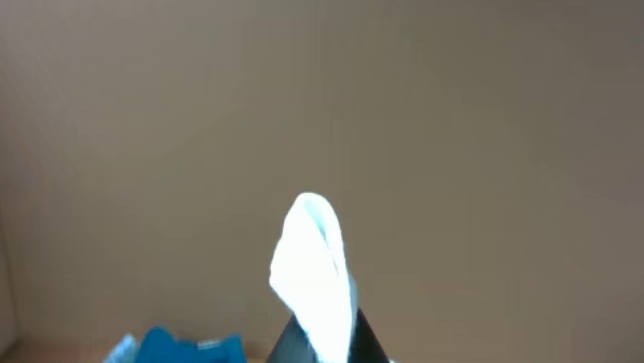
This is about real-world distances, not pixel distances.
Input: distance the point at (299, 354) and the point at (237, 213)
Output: 654 millimetres.
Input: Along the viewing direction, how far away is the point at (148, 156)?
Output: 676 millimetres.
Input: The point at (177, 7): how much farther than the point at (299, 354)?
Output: 507 millimetres.
